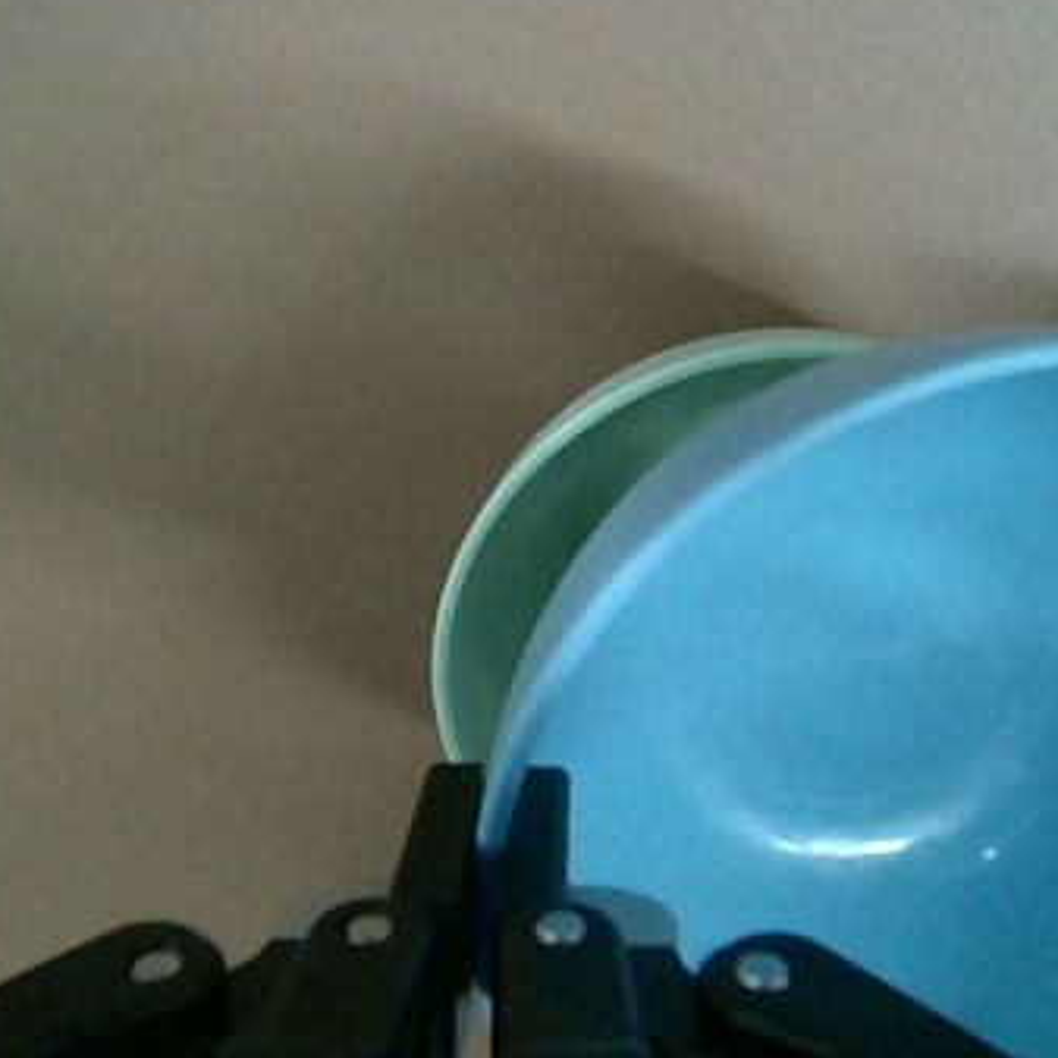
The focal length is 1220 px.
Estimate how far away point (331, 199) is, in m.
0.25
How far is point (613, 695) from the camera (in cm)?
18.3
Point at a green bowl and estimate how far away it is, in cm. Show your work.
Location: (572, 472)
Edge pixels: (433, 680), (755, 331)
Size in pixels = √((755 − 433)² + (680 − 331)²) = 475 px
True size ≈ 8.6 cm
Distance from the camera = focal length × true size / size in pixels = 1220 × 8.6 / 475 = 22.1 cm
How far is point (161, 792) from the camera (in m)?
0.30
